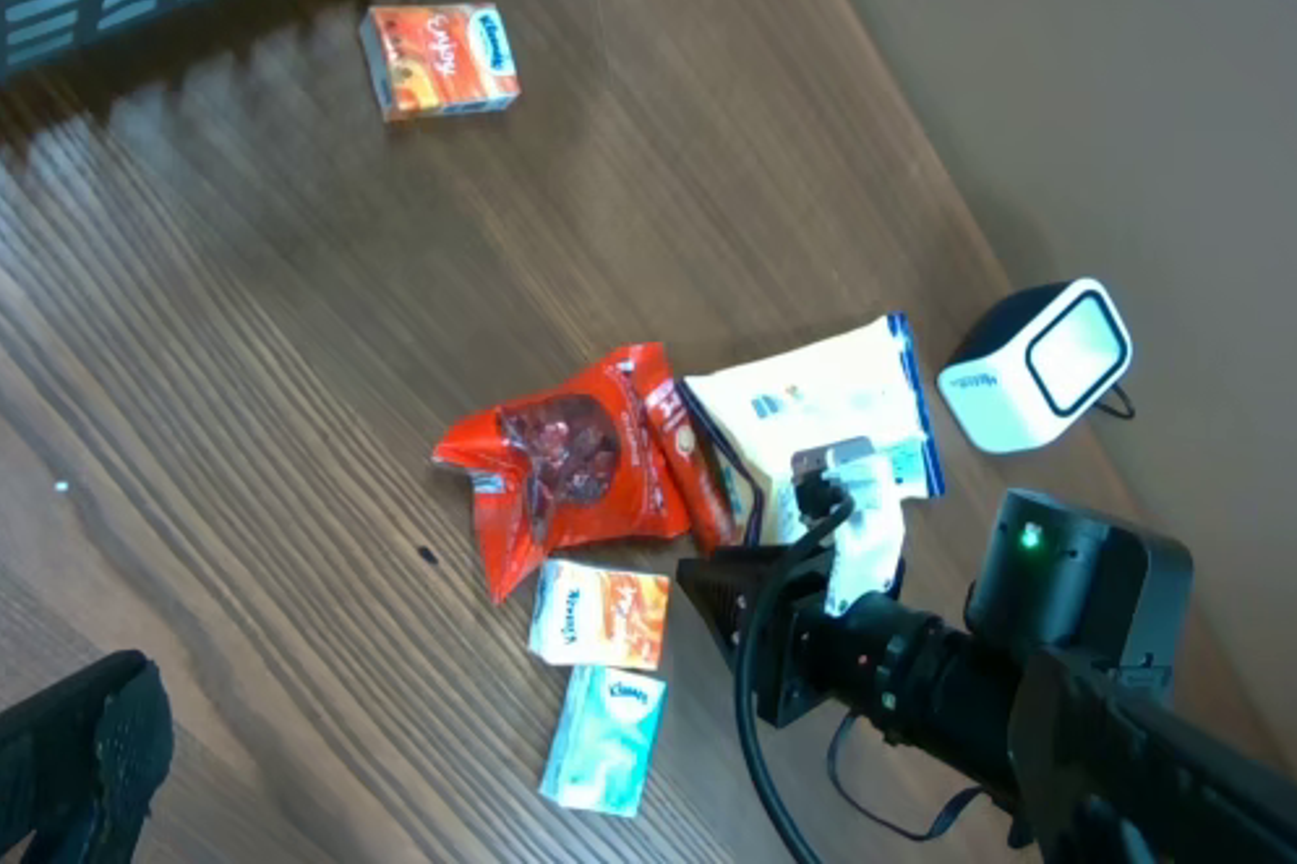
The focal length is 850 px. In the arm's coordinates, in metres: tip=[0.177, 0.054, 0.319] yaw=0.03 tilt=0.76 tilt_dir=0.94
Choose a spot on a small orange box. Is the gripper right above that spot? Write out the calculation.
Small orange box: at (437, 45)
Spot straight below the gripper: (215, 541)
Offset right in the image ~ 0.090 m
Offset up in the image ~ 0.252 m
Image right, in the arm's axes = (cos(yaw), sin(yaw)) = (cos(0.03), sin(0.03)) = (1.000, 0.030)
Image up, in the arm's axes = (-sin(yaw), cos(yaw)) = (-0.030, 1.000)
Move = offset right * image right + offset up * image up = 0.090 * (1.000, 0.030) + 0.252 * (-0.030, 1.000) = (0.082, 0.255) m
New position = tip + move = (0.177, 0.054) + (0.082, 0.255) = (0.259, 0.309) m
Distance to move = sqrt(0.082**2 + 0.255**2) = 0.268 m
Lined up (within 0.02 m)? 0.268 >= 0.02, so no
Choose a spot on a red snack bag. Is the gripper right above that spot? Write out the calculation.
Red snack bag: at (557, 450)
Spot straight below the gripper: (215, 541)
Offset right in the image ~ 0.151 m
Offset up in the image ~ 0.044 m
Image right, in the arm's axes = (cos(yaw), sin(yaw)) = (cos(0.03), sin(0.03)) = (1.000, 0.030)
Image up, in the arm's axes = (-sin(yaw), cos(yaw)) = (-0.030, 1.000)
Move = offset right * image right + offset up * image up = 0.151 * (1.000, 0.030) + 0.044 * (-0.030, 1.000) = (0.150, 0.049) m
New position = tip + move = (0.177, 0.054) + (0.150, 0.049) = (0.327, 0.103) m
Distance to move = sqrt(0.150**2 + 0.049**2) = 0.158 m
Lined up (within 0.02 m)? 0.158 >= 0.02, so no
